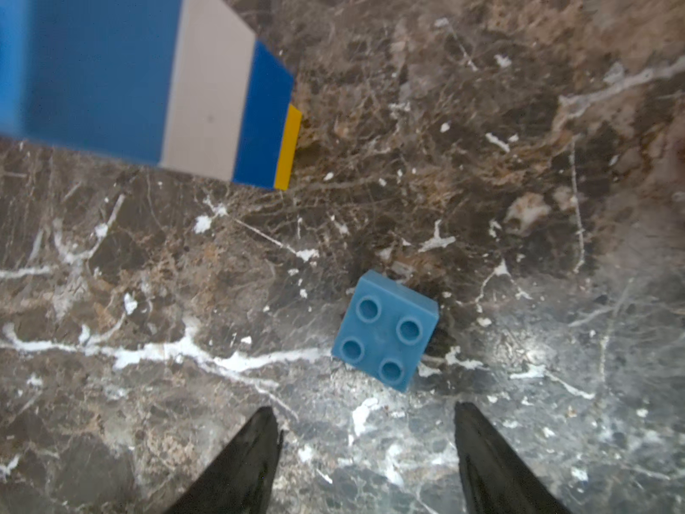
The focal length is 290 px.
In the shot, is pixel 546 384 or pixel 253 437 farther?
pixel 546 384

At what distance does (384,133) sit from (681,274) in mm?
120

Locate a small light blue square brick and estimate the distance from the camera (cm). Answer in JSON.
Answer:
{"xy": [384, 331], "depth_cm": 10.6}

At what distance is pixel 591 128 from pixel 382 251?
88mm

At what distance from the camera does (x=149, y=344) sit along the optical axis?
0.166 metres

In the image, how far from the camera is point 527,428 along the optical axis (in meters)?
0.113

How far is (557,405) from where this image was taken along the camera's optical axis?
0.358 feet

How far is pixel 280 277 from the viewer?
139 mm

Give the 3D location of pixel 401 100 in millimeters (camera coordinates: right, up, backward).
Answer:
(24, 59, -115)

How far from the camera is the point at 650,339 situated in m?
0.098

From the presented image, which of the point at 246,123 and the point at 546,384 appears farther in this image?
the point at 546,384

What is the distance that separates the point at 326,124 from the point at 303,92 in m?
0.017

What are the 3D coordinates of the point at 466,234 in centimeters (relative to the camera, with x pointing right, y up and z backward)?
(5.1, 0.8, -11.3)

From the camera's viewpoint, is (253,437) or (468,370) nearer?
(253,437)

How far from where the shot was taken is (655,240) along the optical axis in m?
0.094

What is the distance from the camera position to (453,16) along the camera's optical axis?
10.6 cm

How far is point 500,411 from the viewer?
0.380ft

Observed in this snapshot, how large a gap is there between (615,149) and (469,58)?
61 millimetres
